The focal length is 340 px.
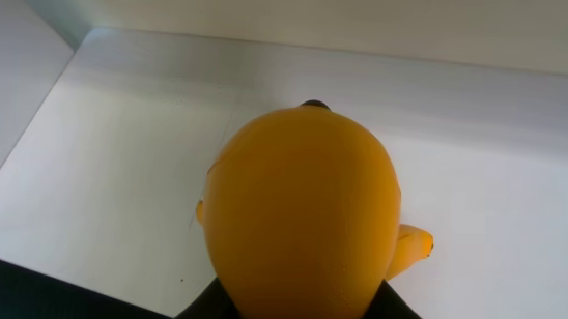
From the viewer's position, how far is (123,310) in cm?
19.1

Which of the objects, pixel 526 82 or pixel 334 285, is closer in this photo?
pixel 334 285

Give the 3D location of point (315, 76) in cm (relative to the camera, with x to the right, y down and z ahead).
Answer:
(2.2, -5.9, 24.0)

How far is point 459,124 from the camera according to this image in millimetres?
208

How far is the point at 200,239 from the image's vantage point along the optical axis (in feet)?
0.649

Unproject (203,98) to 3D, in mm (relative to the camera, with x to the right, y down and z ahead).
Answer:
(-58, -44, 245)

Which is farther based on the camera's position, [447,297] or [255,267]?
[447,297]

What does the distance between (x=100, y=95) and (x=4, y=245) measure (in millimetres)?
123

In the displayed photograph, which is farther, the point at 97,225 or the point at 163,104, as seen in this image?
the point at 163,104

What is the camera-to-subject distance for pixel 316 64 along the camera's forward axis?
0.802ft

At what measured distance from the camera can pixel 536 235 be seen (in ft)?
0.568

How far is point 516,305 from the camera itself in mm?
161

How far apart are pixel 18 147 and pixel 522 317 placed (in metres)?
0.339

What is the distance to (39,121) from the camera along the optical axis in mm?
259

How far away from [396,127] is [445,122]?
0.097ft

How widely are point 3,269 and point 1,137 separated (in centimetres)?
9.7

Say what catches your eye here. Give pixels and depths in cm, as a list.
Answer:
- yellow toy [302,218]: 8.0 cm

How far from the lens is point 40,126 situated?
25.6 centimetres
